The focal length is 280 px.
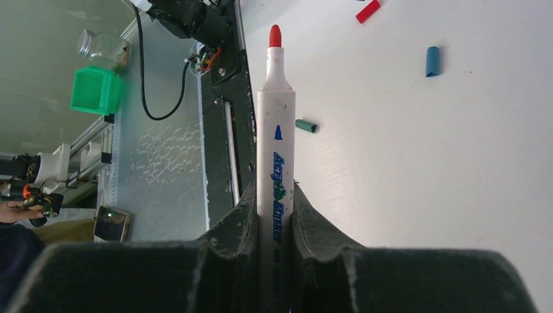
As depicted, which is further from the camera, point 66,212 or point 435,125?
point 66,212

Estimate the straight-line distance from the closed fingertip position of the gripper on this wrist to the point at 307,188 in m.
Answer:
0.221

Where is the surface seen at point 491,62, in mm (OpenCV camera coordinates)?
(204, -90, 267)

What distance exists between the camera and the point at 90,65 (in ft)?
2.759

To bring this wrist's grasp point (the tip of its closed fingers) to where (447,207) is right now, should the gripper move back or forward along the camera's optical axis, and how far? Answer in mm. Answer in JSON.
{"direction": "forward", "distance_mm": 117}

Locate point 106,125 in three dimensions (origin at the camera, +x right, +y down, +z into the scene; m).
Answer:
(-0.490, -0.088, 0.793)

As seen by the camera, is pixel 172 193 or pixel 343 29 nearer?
pixel 343 29

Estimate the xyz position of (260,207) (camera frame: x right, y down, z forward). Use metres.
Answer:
(-0.006, 0.017, 0.096)

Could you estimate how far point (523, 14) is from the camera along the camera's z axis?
25.9 centimetres

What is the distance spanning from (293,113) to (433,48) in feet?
0.900

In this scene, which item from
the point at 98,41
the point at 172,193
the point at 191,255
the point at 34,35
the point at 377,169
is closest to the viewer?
the point at 191,255

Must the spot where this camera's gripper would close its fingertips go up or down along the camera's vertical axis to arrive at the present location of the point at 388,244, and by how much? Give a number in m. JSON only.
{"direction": "down", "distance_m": 0.075}

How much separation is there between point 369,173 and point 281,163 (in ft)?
0.815

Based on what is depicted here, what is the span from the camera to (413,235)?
11.00 inches

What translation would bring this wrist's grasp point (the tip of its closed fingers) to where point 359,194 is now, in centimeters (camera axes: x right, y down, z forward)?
(9.4, 2.7, 17.2)

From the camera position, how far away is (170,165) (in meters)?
0.568

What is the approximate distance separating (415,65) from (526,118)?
115mm

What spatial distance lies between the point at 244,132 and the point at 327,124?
0.494ft

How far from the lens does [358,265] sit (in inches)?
1.32

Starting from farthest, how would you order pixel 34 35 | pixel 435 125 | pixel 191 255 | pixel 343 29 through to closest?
pixel 34 35, pixel 343 29, pixel 435 125, pixel 191 255

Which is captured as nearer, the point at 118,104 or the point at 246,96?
the point at 246,96

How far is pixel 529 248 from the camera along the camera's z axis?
8.93 inches

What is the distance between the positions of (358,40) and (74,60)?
1158 millimetres

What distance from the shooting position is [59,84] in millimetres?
1195

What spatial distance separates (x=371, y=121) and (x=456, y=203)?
12.4cm

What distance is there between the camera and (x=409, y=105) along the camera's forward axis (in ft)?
1.006

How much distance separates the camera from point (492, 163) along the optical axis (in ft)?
0.825
